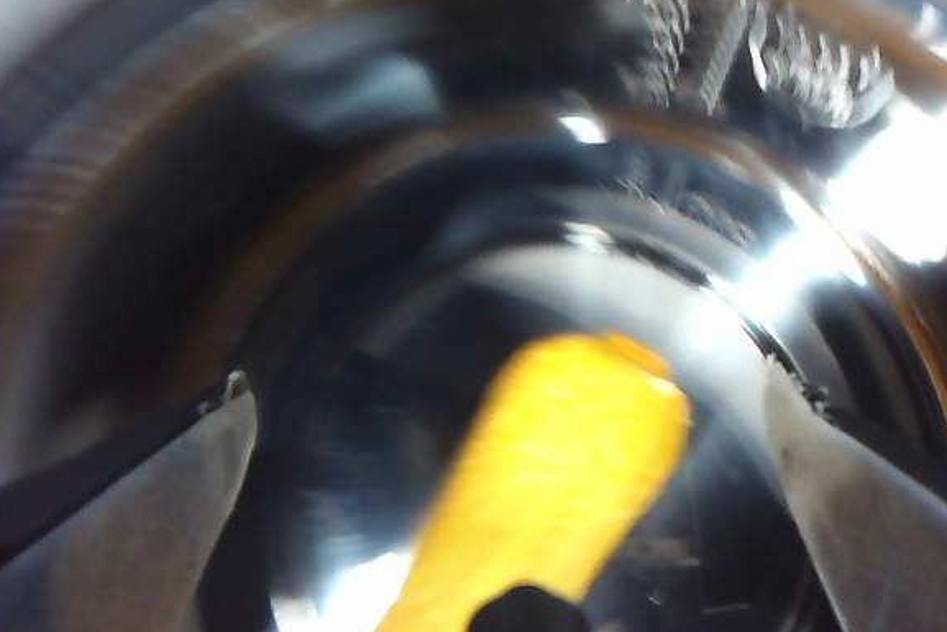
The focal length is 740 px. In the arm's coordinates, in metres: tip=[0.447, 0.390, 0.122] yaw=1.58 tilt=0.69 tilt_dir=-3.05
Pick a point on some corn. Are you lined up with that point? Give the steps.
Corn: at (553, 483)
Going straight down, the gripper lands at: (519, 406)
Offset right in the picture ≈ 0.007 m
Offset up in the picture ≈ -0.014 m
Picture right, in the arm's axes = (cos(yaw), sin(yaw)) = (cos(1.58), sin(1.58)) = (-0.009, 1.000)
Picture up, in the arm's axes = (-sin(yaw), cos(yaw)) = (-1.000, -0.009)
Move = offset right · picture right + offset up · picture up = 0.007 · (-0.009, 1.000) + (-0.014) · (-1.000, -0.009) = (0.014, 0.007) m
Target = tip + move = (0.447, 0.390) + (0.014, 0.007) = (0.461, 0.397) m
Distance to move = √(0.014² + 0.007²) = 0.016 m
Lined up (within 0.02 m)? 0.016 < 0.02, so yes
